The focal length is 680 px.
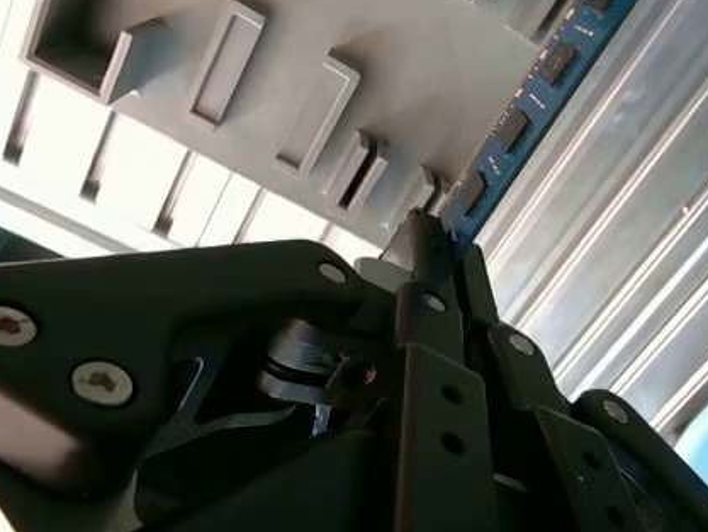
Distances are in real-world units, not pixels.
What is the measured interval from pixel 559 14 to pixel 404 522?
266mm

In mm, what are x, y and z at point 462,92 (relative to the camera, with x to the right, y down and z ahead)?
(51, -81, 319)

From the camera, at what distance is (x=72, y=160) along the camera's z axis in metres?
0.35

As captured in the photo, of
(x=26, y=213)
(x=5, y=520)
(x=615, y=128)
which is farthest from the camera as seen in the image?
(x=26, y=213)

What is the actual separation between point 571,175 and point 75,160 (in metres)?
0.25

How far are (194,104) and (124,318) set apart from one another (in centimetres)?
24.4

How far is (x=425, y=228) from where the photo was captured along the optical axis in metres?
0.16

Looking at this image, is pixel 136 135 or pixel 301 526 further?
pixel 136 135

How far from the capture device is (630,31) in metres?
0.31

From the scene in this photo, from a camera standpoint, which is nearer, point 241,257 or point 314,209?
point 241,257

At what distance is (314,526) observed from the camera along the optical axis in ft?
0.24

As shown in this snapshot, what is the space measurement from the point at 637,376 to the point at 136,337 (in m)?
0.37

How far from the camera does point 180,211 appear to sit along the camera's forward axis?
357 millimetres

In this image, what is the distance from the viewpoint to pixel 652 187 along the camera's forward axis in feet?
1.12

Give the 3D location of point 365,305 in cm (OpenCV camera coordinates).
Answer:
(0.2, 0.7, 12.0)

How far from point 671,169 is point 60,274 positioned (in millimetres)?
323

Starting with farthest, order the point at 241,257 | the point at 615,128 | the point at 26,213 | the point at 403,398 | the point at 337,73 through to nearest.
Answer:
1. the point at 26,213
2. the point at 615,128
3. the point at 337,73
4. the point at 241,257
5. the point at 403,398

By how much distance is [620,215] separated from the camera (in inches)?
13.75

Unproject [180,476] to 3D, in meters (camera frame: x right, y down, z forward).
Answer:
(-0.024, 0.029, 0.092)

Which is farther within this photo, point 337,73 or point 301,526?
point 337,73

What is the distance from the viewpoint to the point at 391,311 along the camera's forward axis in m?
0.12

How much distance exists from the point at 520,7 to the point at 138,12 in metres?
0.17

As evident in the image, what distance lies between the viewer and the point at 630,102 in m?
0.32
